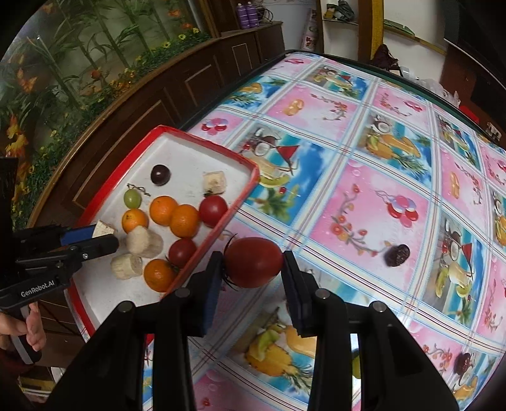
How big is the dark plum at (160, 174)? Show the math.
Physical size ≈ 2.8 cm
Edges: (155, 185), (165, 165)
Apparent size = √((165 - 155)² + (185 - 165)²) = 22 px
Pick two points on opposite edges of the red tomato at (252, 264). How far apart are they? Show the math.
Physical size ≈ 3.0 cm
Edges: (252, 236), (252, 288)
Apparent size = 288 - 236 = 52 px
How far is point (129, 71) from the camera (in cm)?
61.6
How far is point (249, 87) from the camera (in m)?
0.326
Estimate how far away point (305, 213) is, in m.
0.197
